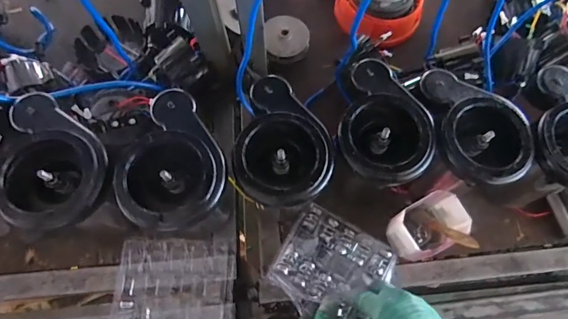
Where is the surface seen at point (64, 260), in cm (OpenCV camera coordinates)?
(-32.7, 15.1, 56.8)

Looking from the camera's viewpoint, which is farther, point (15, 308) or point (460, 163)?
point (15, 308)

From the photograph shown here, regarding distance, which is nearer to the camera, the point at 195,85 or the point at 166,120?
the point at 166,120

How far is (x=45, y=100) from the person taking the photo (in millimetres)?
458

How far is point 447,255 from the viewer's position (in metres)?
0.562

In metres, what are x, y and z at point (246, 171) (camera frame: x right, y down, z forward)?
(-0.043, 0.014, 0.424)

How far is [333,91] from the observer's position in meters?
0.655

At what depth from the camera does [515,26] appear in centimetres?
55.1

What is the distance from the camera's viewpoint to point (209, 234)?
56.6 centimetres

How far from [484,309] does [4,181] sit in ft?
2.111

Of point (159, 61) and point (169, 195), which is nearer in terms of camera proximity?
point (169, 195)

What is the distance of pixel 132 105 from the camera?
607mm

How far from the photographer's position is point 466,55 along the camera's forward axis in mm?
583

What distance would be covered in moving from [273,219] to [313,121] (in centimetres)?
20.4

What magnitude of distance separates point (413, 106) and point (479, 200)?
261mm

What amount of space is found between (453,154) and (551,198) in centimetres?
27.6

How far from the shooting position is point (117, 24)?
698 mm

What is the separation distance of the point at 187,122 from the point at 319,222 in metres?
0.247

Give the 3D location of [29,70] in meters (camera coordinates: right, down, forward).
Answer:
(-0.396, -0.140, 0.595)

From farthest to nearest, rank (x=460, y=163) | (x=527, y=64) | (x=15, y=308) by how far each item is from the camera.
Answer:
(x=15, y=308) > (x=527, y=64) > (x=460, y=163)

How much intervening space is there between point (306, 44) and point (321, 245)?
361 mm

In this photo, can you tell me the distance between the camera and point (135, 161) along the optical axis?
0.424 meters

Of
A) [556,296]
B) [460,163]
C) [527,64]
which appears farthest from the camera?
[527,64]
